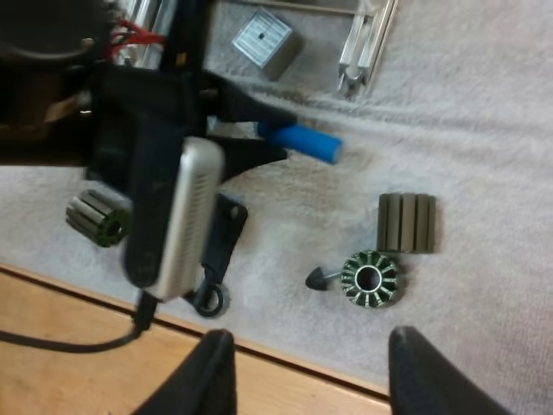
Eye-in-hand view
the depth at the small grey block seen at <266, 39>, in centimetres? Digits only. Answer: 43
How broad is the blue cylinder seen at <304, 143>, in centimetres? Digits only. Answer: 2
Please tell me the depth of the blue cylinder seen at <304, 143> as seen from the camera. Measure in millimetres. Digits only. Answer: 361
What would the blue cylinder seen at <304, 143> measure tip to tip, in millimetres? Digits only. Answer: 62
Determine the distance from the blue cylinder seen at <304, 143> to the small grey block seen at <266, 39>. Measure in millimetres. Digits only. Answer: 122
